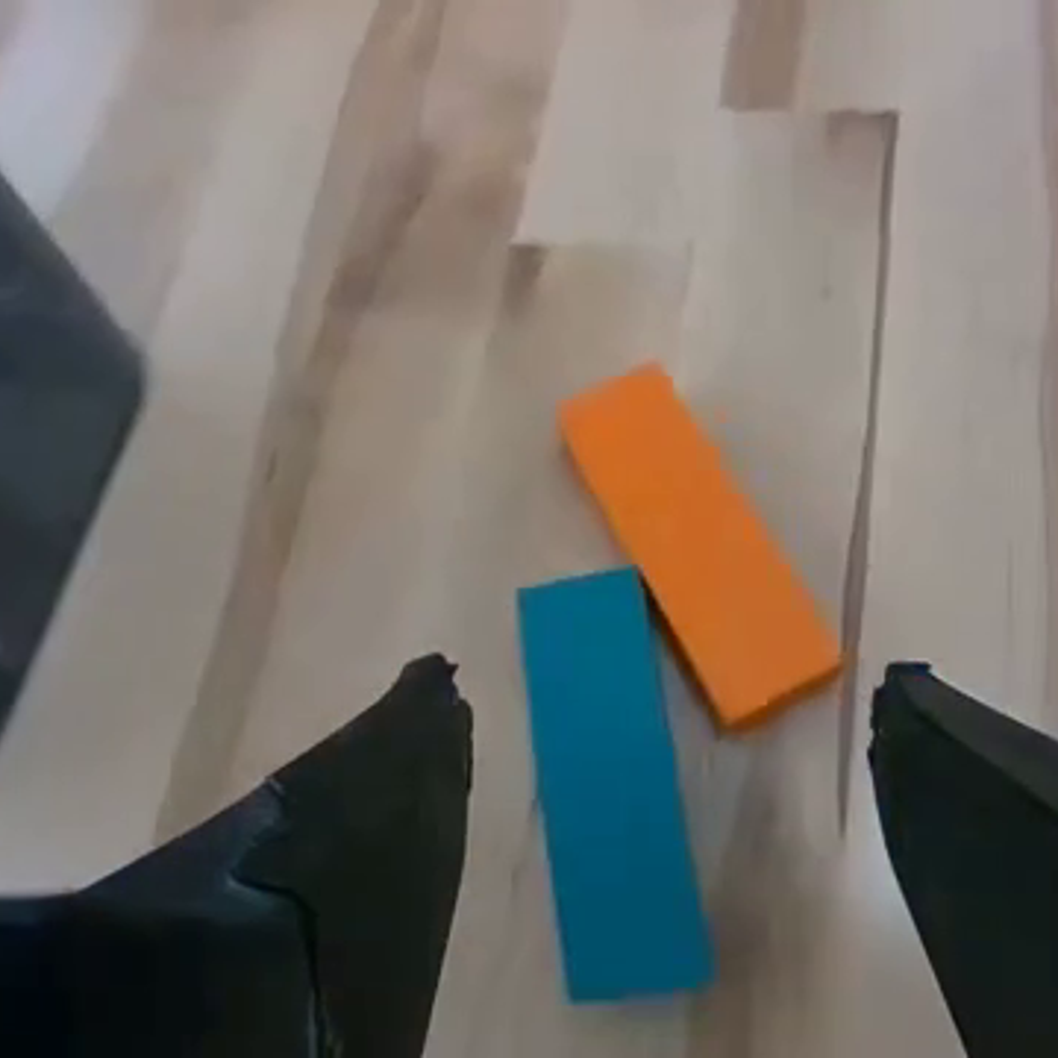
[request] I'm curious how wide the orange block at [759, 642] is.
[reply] 2.4 centimetres.
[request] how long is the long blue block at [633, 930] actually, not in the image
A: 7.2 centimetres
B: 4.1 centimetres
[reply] A
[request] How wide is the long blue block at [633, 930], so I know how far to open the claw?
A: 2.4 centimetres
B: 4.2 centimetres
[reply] A
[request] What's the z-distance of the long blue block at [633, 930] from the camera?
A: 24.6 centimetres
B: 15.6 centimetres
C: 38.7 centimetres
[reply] B
